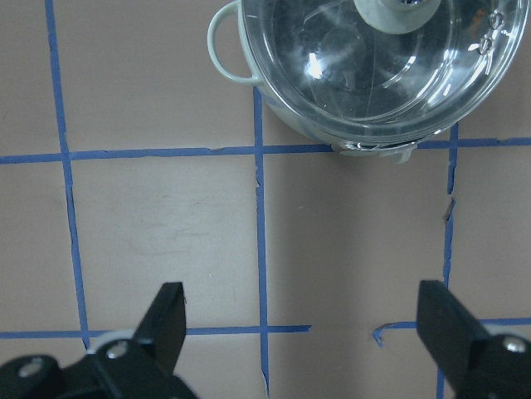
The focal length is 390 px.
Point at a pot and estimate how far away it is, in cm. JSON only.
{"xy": [369, 76], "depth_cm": 43.3}
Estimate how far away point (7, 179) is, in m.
0.48
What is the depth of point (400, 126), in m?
0.35
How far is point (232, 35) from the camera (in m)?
0.46
